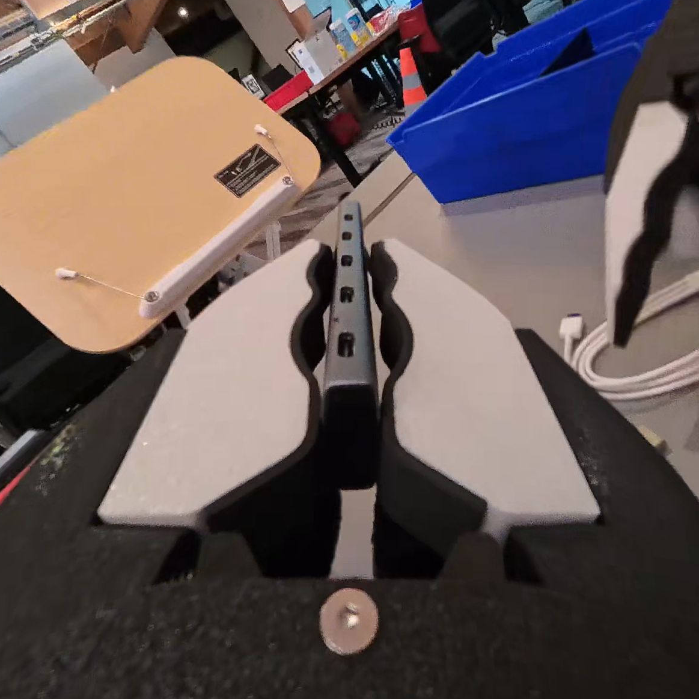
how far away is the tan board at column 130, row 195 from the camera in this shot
49.1cm

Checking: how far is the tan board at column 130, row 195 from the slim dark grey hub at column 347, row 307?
47.9cm

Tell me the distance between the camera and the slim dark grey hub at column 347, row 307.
9.8cm

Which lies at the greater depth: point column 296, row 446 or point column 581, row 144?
Point column 581, row 144

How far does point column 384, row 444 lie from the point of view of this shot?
7.5cm

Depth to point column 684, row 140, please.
17.6cm

